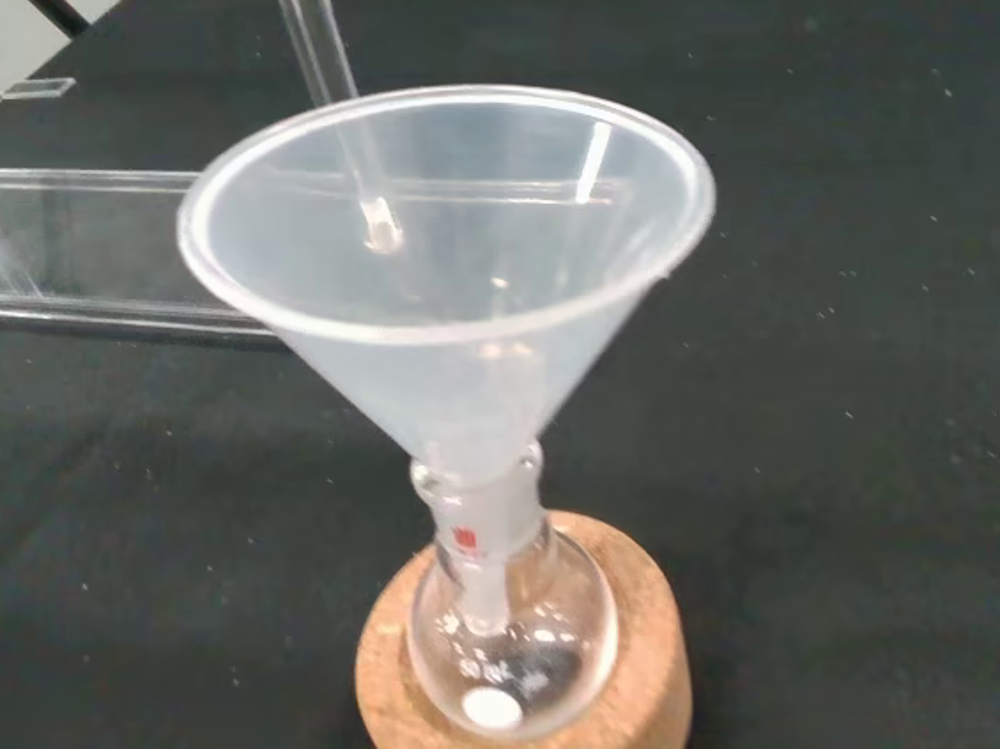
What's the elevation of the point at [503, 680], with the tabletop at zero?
It's 4.4 cm up.
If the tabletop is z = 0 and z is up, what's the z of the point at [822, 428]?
Its height is 0.0 cm.
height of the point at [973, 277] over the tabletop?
It's 0.0 cm up.
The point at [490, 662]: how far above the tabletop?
It's 4.7 cm up.
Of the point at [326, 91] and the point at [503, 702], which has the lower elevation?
It's the point at [503, 702].
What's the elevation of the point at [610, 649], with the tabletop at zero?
It's 3.4 cm up.
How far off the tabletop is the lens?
The camera is at 24.8 cm.
